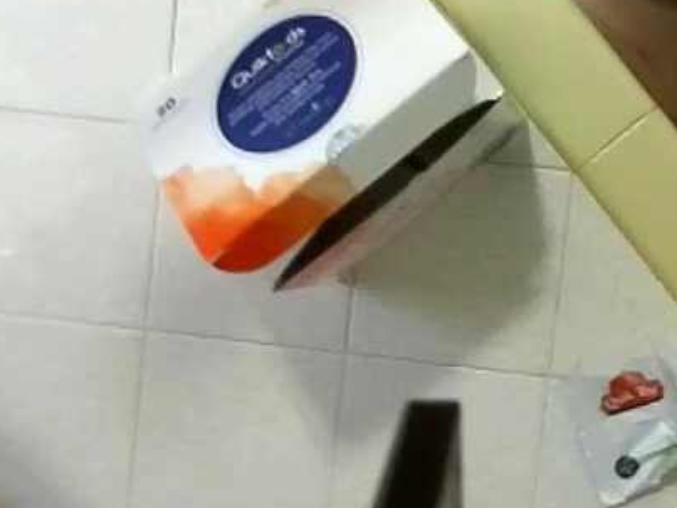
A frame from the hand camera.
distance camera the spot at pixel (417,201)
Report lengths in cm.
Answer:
60.3 cm
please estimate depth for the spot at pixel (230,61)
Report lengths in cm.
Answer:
53.6 cm
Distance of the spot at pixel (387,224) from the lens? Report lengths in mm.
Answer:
595 mm
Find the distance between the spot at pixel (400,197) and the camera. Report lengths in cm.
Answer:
54.9 cm
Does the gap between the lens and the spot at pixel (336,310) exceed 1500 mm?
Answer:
nope
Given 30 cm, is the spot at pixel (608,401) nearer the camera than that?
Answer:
nope
